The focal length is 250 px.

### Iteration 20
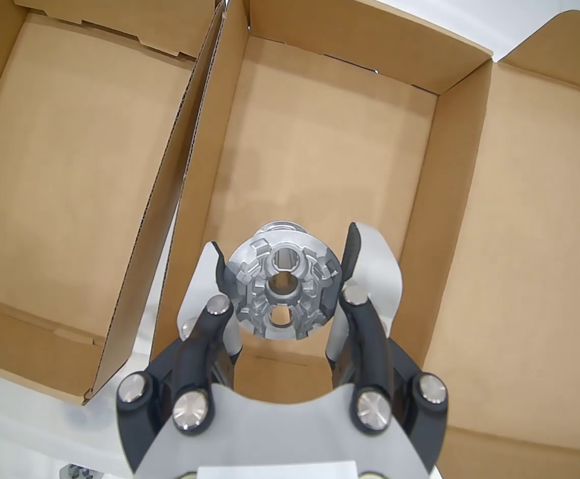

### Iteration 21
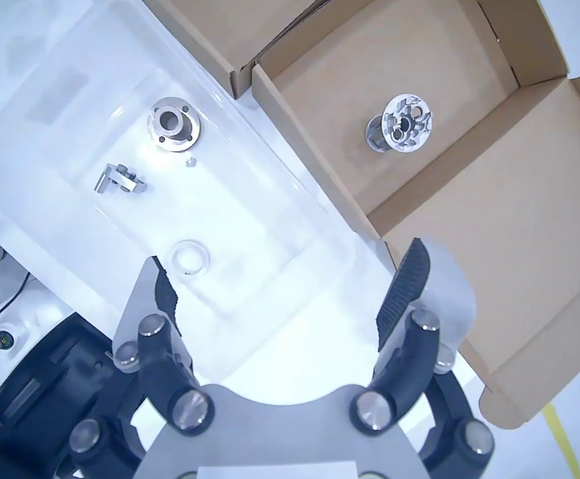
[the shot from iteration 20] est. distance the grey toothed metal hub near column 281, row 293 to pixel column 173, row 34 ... 23.6 cm
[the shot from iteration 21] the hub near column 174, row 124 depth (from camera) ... 26.4 cm
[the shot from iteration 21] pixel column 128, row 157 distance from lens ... 28.0 cm
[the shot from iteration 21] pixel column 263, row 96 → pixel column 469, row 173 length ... 23.9 cm
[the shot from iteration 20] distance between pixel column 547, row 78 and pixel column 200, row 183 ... 31.3 cm
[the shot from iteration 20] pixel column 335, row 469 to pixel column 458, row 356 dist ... 19.8 cm
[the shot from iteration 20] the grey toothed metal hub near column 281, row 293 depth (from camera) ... 12.0 cm
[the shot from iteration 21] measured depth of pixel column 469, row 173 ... 25.7 cm
